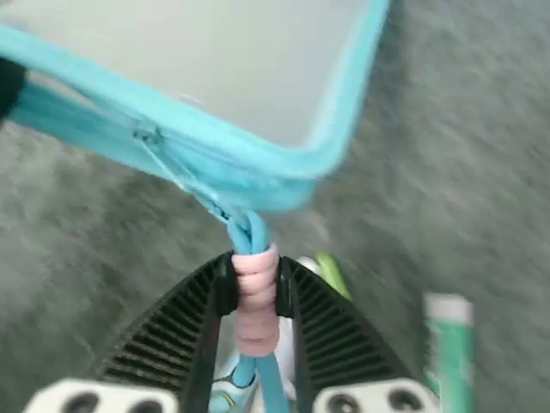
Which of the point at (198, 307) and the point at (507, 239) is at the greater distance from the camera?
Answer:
the point at (507, 239)
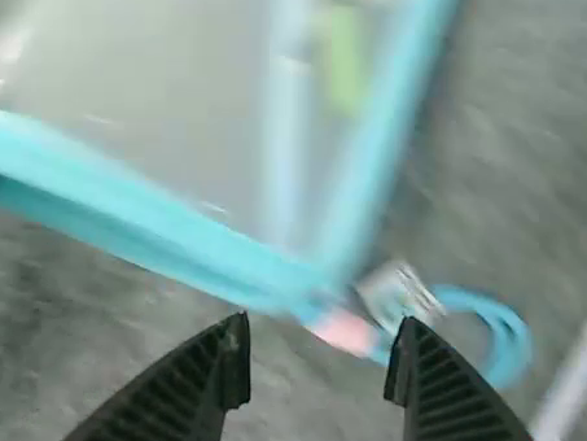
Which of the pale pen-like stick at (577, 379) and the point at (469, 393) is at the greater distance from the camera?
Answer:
the pale pen-like stick at (577, 379)
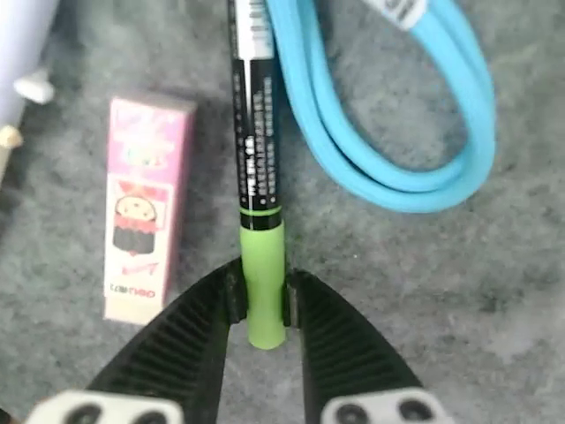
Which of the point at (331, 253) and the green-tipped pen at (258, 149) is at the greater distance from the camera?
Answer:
the point at (331, 253)
